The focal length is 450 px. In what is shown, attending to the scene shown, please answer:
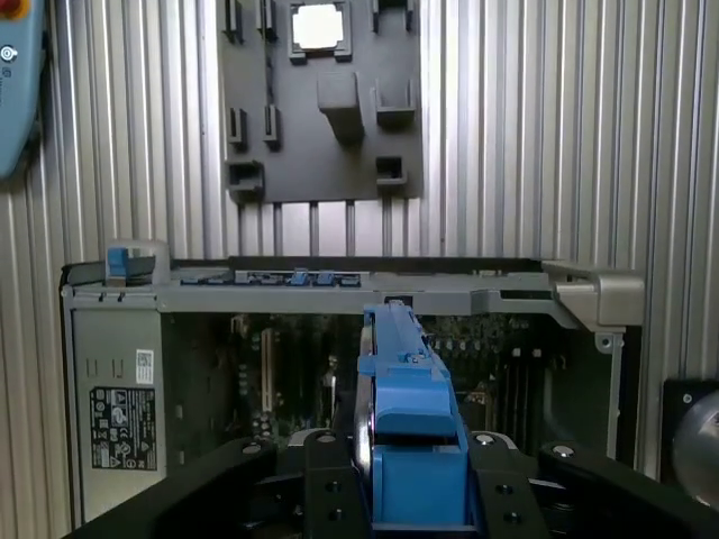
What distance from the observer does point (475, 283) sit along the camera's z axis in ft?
1.18

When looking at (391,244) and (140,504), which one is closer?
(140,504)

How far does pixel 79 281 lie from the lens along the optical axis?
32.7 centimetres

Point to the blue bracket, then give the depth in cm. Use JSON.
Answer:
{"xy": [416, 383], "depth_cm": 11.6}

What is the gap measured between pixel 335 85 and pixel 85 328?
0.840ft

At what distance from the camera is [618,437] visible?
32.6 centimetres

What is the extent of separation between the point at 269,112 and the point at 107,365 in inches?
10.82

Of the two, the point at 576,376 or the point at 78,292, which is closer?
the point at 78,292

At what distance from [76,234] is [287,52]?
11.84 inches

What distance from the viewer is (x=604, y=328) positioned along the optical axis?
1.013 ft

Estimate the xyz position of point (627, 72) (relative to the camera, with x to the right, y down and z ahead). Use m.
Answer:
(0.277, -0.210, 0.454)

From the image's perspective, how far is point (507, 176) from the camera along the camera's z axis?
0.46 m

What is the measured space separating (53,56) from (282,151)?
0.27 meters

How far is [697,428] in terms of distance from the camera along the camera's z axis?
1.500 feet

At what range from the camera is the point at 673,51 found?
452 mm

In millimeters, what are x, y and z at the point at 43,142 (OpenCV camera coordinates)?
(-345, -146, 481)

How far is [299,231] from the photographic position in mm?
475

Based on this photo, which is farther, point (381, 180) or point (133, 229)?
point (133, 229)
